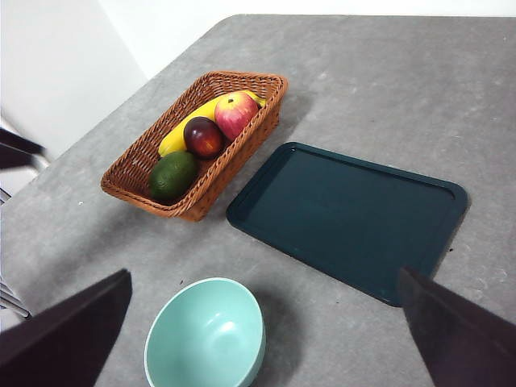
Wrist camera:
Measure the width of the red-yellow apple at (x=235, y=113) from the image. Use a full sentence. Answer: To grasp the red-yellow apple at (x=235, y=113), the gripper must open about 6.6 centimetres.
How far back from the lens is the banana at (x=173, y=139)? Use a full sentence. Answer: The depth of the banana at (x=173, y=139) is 57.8 centimetres.
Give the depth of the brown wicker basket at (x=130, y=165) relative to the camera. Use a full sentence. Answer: Measured from the camera, the brown wicker basket at (x=130, y=165) is 57.9 centimetres away.
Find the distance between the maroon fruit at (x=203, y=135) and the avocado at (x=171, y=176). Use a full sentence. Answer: distance from the maroon fruit at (x=203, y=135) to the avocado at (x=171, y=176) is roughly 8.0 centimetres
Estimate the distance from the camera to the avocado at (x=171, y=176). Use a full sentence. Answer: The range from the camera to the avocado at (x=171, y=176) is 51.4 centimetres.
